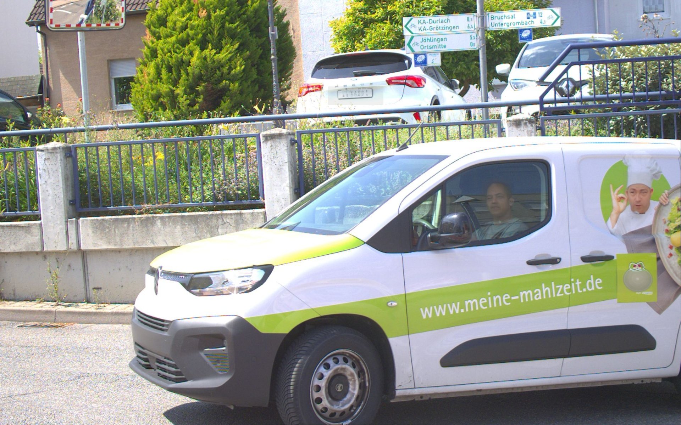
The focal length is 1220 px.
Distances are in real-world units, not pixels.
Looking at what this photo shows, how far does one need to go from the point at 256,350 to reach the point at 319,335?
1.19ft

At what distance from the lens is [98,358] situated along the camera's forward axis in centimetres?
1046

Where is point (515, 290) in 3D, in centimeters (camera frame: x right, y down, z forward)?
(106, 49, 726)

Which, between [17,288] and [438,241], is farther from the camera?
[17,288]

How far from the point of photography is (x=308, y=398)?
22.7 feet

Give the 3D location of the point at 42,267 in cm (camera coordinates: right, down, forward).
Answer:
(-329, 66, 1353)

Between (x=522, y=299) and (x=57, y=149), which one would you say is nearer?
(x=522, y=299)

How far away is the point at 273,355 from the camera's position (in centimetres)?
680

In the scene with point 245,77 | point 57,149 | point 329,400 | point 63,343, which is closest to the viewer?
point 329,400

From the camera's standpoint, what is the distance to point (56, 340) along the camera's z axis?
1145 cm

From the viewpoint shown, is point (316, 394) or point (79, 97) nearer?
point (316, 394)

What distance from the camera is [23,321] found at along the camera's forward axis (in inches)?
515

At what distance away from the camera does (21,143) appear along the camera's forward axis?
15641 millimetres

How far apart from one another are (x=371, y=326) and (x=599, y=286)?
1486 millimetres

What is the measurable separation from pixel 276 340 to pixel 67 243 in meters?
7.00

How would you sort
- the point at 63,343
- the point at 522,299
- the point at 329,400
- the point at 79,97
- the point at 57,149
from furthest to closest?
the point at 79,97, the point at 57,149, the point at 63,343, the point at 522,299, the point at 329,400

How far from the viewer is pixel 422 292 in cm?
710

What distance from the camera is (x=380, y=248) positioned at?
7.02m

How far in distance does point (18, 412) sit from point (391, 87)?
8208mm

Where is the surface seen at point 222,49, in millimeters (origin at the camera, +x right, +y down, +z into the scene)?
(-2721, -3743, 28701)

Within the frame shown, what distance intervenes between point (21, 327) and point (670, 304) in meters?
7.36

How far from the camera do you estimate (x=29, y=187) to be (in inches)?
545

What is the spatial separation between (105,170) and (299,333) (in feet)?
24.1
